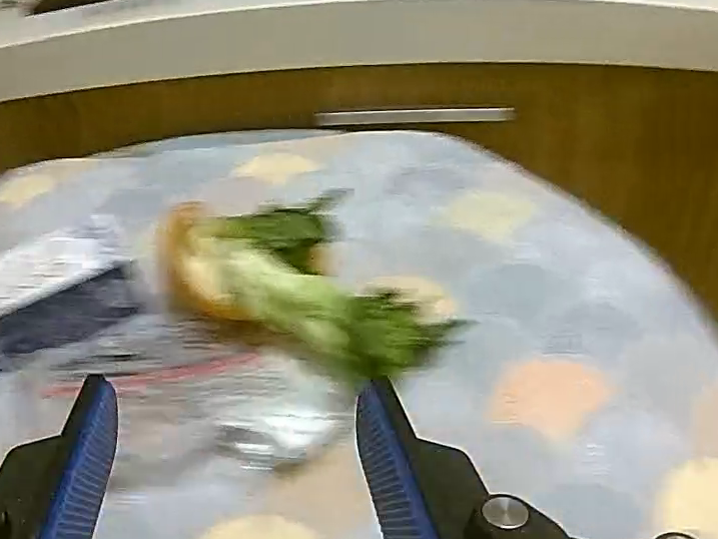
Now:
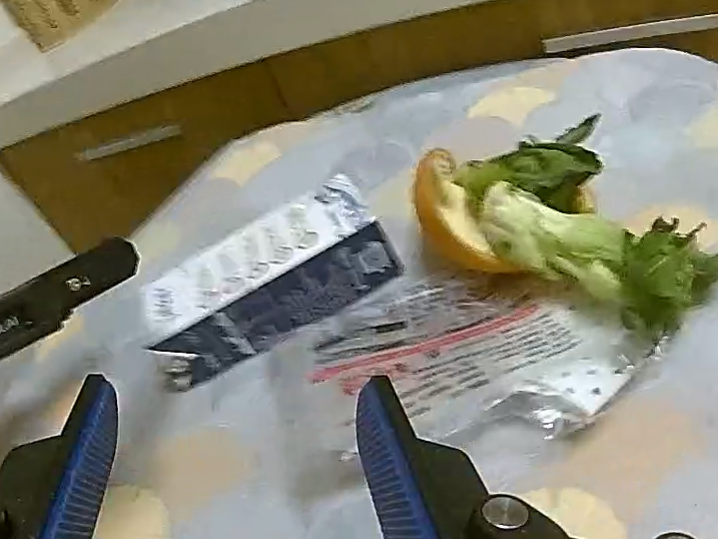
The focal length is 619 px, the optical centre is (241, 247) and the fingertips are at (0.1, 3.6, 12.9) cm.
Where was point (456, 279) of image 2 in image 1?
[193, 320]
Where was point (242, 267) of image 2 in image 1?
[0, 288]
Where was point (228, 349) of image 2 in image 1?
out of view
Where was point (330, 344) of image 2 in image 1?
[69, 366]
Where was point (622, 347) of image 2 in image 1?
[337, 395]
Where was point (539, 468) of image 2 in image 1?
[249, 496]
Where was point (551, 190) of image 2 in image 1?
[287, 251]
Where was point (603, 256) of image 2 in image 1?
[324, 315]
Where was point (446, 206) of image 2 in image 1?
[187, 255]
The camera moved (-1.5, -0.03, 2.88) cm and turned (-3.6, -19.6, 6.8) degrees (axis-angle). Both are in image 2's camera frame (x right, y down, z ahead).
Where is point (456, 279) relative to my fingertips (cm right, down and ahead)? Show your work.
Match in image 1: (193, 320)
Lens distortion: too large to triangulate
Estimated depth ≈ 28.1 cm
Right of the camera ≈ 10.2 cm
Down from the camera ≈ 1.5 cm
From the fingertips = (right, down, depth) - fingertips = (10.2, 1.5, 28.1) - (0.1, 3.6, 12.9) = (10.1, -2.1, 15.2) cm
Between the fingers? no
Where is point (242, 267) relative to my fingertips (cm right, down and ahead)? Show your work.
Match in image 1: (0, 288)
Lens distortion: too large to triangulate
Estimated depth ≈ 31.9 cm
Right of the camera = (x - centre x) × depth / focal length = (242 - 241) × 31.9 / 619 = 0.1 cm
Down from the camera = (y - centre y) × depth / focal length = (267 - 247) × 31.9 / 619 = 1.0 cm
From the fingertips = (right, down, depth) - fingertips = (0.1, 1.0, 31.9) - (0.1, 3.6, 12.9) = (0.0, -2.6, 19.0) cm
Between the fingers? no
